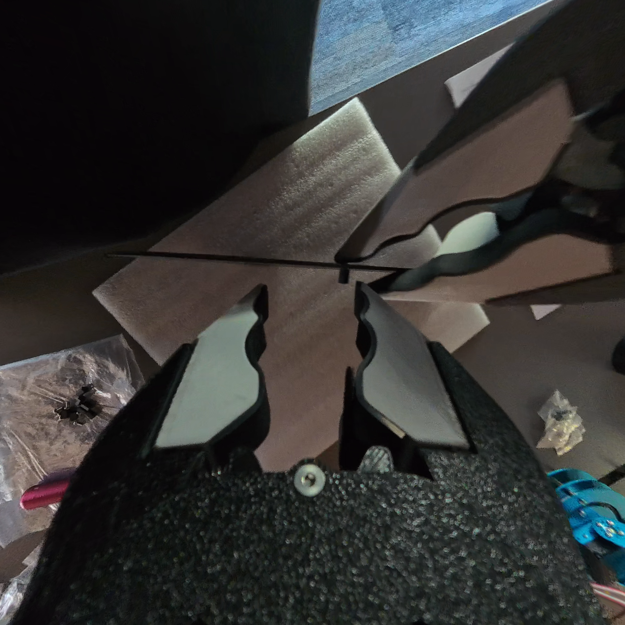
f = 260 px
The small black block at (342,276) sits 15 cm from the camera.
distance from the point at (425,185) to the small black block at (342,276) is roughly 6 cm
Ranking the point at (568,91) and the point at (270,50) by depth, the farther comes out as the point at (270,50).
Seen from the camera, the point at (350,396) lies at a depth of 30 cm.
The point at (505,334) has a depth from the camera of 32 cm.
From the point at (270,50) to the point at (350,396) it is 29 cm.
The 3D distance between the point at (348,532) and the point at (548,147) comes to 11 cm.
From the camera's viewpoint, the farther of the point at (425,185) and the point at (548,147) is the point at (425,185).
